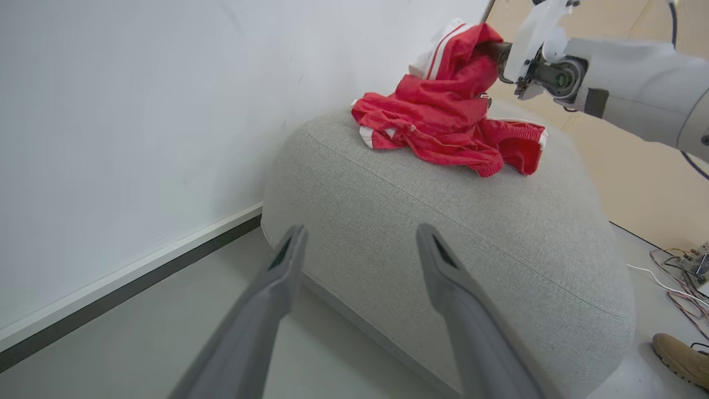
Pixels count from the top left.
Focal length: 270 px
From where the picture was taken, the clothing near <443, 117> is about 37.2 cm away.
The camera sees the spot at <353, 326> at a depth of 54.1 cm.
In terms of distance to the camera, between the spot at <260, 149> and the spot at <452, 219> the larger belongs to the spot at <260, 149>.
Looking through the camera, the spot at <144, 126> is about 34.5 cm away.
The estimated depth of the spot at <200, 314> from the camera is 47.7 cm.
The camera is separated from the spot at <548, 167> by 47.4 cm.
